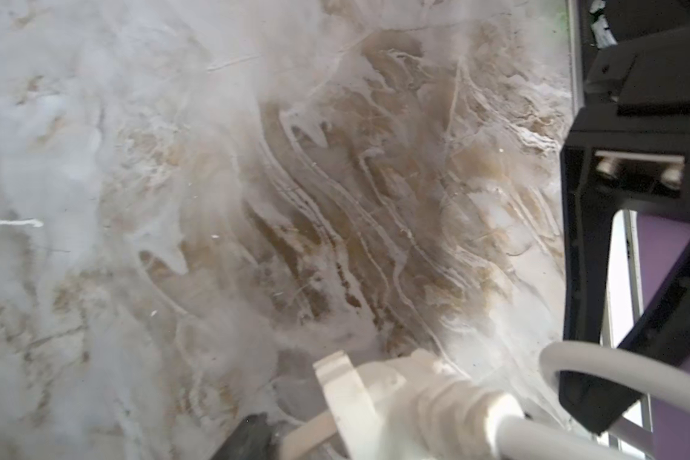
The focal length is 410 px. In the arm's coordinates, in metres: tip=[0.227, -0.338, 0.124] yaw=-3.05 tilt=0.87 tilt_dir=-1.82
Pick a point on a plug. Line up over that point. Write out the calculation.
Plug: pixel (380, 410)
Going straight down, the gripper lands at: (387, 434)
Gap right in the image ≈ -0.003 m
Gap up in the image ≈ 0.005 m
Image right, in the arm's axes = (cos(yaw), sin(yaw)) = (cos(-3.05), sin(-3.05)) = (-0.996, -0.091)
Image up, in the arm's axes = (-sin(yaw), cos(yaw)) = (0.091, -0.996)
Move = gap right * image right + gap up * image up = -0.003 * (-0.996, -0.091) + 0.005 * (0.091, -0.996) = (0.003, -0.005) m
Goal = tip + move = (0.227, -0.338) + (0.003, -0.005) = (0.230, -0.343) m
Length of the move = sqrt(0.003^2 + (-0.005)^2) = 0.006 m
Lined up to begin with (within 0.02 m)? 0.006 < 0.02, so yes
